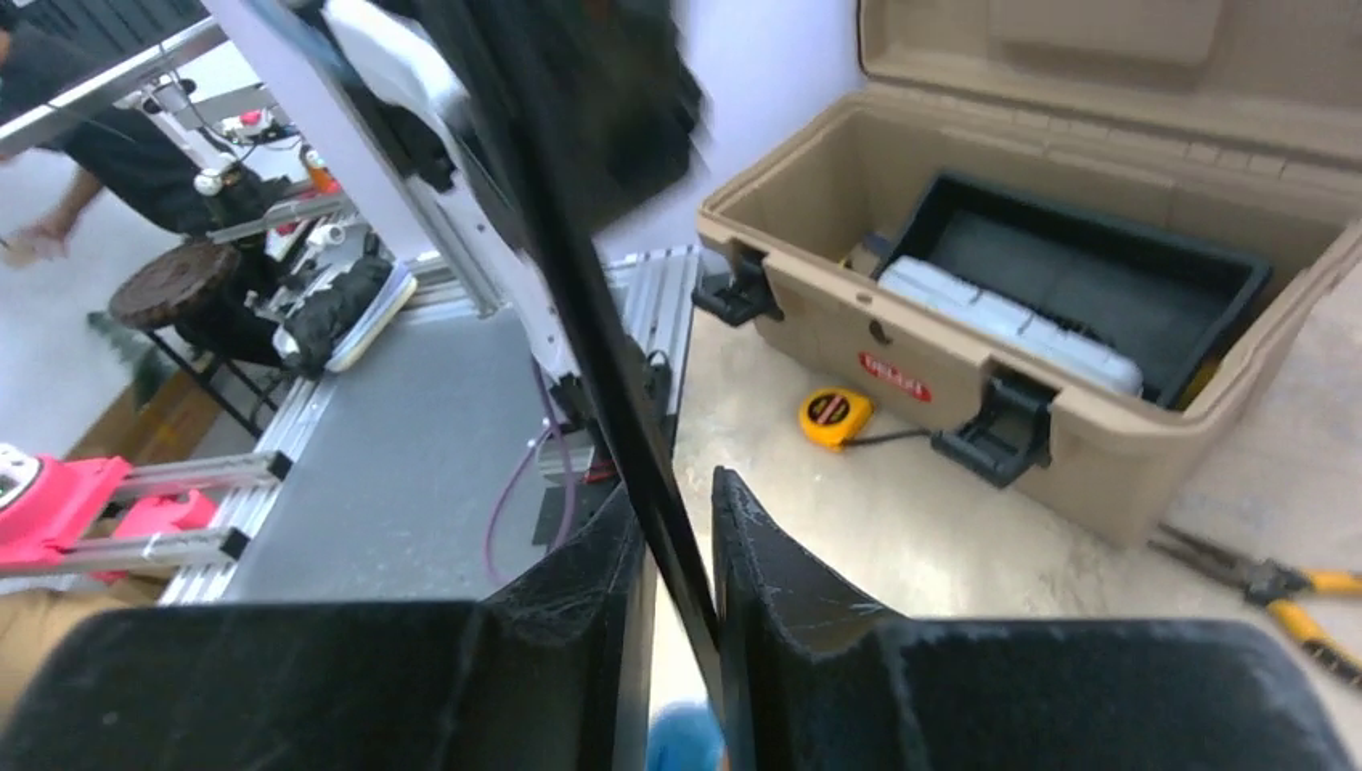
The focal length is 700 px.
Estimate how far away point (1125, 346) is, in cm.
55.1
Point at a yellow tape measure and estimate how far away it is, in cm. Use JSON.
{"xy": [834, 410], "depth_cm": 64.9}
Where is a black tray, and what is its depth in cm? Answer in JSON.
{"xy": [1150, 289], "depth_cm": 55.3}
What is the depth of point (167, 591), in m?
0.791
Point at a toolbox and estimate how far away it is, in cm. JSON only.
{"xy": [1150, 119], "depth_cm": 52.0}
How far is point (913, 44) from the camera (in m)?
0.671
